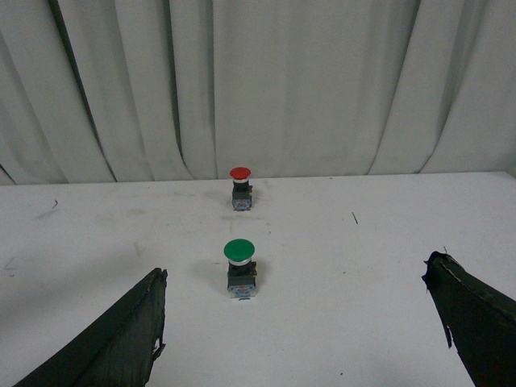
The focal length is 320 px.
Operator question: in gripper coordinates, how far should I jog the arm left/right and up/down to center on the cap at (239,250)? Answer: 1.3 inches to the left, 7.4 inches down
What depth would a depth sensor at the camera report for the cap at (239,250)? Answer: 15.8 inches
